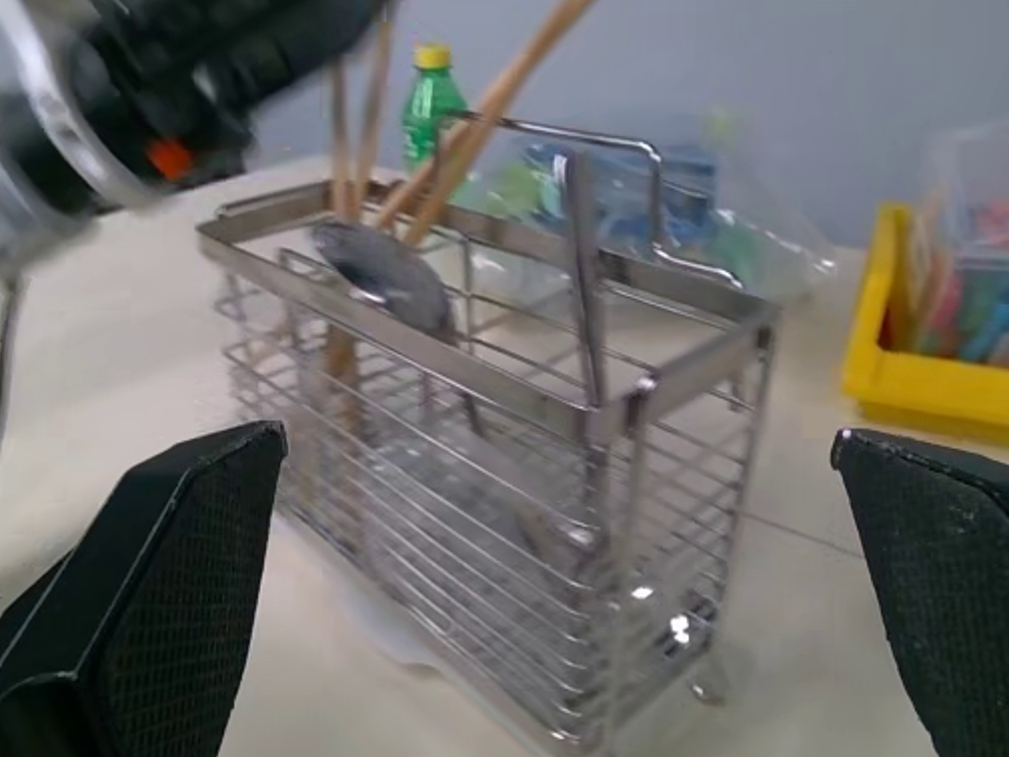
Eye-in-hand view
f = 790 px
How wide must the gripper open to fit around the metal spoon? (in mm) A rough figure will do.

19 mm

How far into the scene is the metal spoon, counting from the camera? (in mm) A rough figure will do.

225 mm

Measure the metal spoon for me, longest side. (in mm) A rough figure will do.

46 mm

